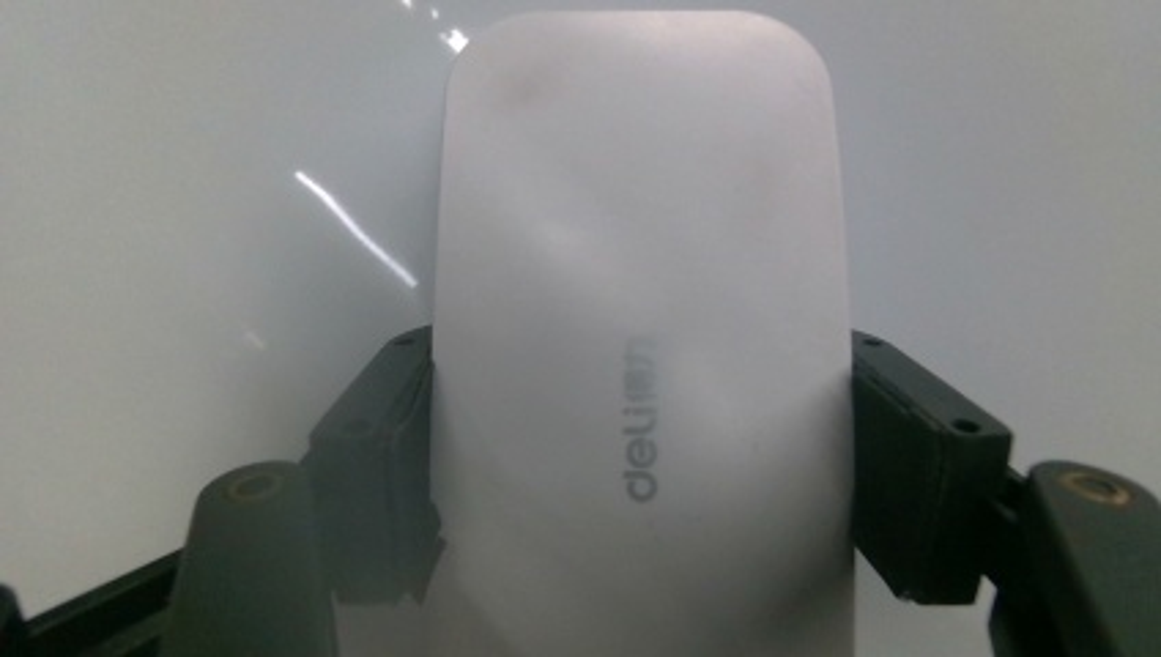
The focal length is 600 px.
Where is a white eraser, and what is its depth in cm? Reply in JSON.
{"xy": [642, 417], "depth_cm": 8.1}
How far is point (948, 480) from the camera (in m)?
0.069
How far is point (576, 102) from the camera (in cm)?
8.7
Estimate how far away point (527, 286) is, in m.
0.084
